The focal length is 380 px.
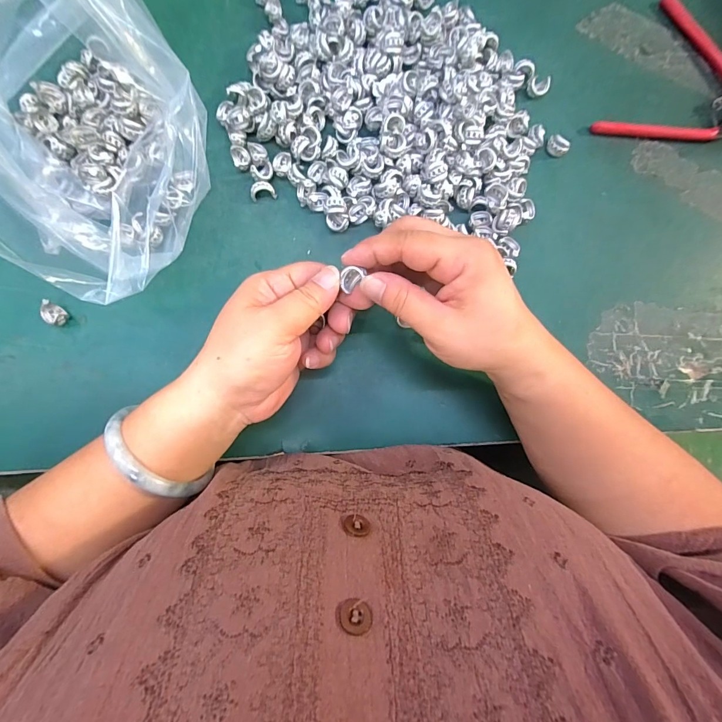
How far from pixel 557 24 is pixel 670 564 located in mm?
414

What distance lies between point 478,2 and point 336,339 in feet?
1.07

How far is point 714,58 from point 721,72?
0.01m

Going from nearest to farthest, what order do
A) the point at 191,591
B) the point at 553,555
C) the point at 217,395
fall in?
the point at 191,591 → the point at 553,555 → the point at 217,395

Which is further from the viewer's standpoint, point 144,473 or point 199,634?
point 144,473

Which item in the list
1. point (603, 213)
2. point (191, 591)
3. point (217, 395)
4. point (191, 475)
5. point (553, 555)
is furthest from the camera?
point (603, 213)

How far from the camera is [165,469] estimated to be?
0.21m

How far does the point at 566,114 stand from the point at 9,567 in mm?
484

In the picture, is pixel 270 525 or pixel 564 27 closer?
pixel 270 525

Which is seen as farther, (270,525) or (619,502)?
(619,502)

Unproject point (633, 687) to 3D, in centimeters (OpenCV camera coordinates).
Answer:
(9.3, 11.2, 13.0)

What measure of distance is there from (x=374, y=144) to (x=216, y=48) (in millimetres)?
157

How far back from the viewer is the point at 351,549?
0.17 m

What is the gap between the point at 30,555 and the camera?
0.641ft

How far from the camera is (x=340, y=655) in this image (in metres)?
0.14

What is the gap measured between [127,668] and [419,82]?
0.38m

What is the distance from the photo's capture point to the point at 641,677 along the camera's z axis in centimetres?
13.1

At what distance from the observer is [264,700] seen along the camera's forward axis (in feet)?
0.41

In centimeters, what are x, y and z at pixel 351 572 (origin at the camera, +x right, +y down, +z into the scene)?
(-0.4, 9.1, 16.3)

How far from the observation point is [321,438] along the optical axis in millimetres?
286

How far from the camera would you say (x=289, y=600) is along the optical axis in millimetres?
150

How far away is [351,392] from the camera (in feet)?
0.95

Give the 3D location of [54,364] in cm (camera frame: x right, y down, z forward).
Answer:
(-22.6, 0.2, 27.9)
